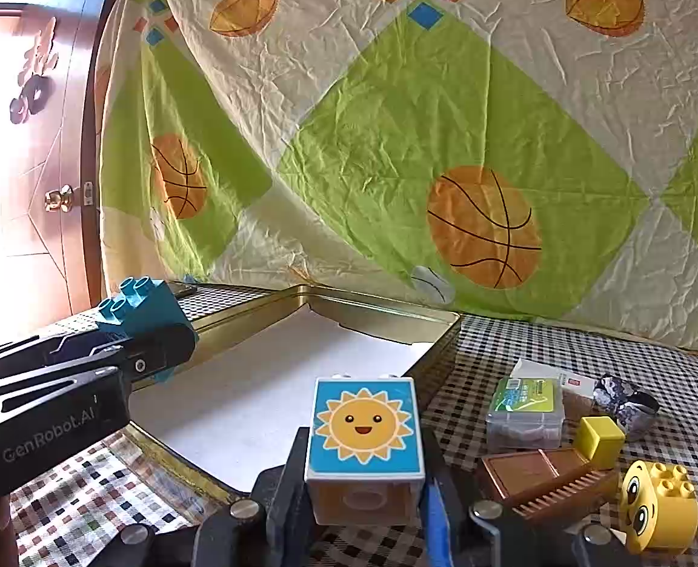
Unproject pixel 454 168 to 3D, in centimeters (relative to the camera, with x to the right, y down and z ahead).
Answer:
(13.4, -15.3, 45.7)

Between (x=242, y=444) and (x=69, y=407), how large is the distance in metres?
0.158

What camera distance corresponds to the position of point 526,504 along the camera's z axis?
5.40 inches

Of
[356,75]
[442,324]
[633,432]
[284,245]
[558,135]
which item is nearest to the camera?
[633,432]

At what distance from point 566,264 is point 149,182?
71.6 cm

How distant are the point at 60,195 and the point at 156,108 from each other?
331 mm

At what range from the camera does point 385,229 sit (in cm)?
51.2

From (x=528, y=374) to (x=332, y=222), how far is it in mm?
358

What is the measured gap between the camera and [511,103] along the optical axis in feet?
1.354

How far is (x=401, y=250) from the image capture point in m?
0.513

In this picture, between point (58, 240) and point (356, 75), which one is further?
point (58, 240)

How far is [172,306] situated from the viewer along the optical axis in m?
0.160

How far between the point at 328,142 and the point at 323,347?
0.298 metres

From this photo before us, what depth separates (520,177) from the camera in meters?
0.430

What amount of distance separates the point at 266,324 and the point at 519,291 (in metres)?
0.325

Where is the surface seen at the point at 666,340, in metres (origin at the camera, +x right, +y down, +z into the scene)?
(0.456, 0.061, 0.388)

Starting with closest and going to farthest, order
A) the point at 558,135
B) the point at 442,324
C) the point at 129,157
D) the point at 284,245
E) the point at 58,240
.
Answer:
the point at 442,324, the point at 558,135, the point at 284,245, the point at 129,157, the point at 58,240

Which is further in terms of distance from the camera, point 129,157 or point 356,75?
point 129,157

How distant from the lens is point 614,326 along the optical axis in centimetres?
42.6

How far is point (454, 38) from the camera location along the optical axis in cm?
41.6

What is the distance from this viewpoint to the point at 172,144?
0.592m

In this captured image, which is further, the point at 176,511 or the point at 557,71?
the point at 557,71

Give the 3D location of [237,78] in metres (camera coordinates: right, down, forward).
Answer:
(-0.182, -0.342, 0.526)
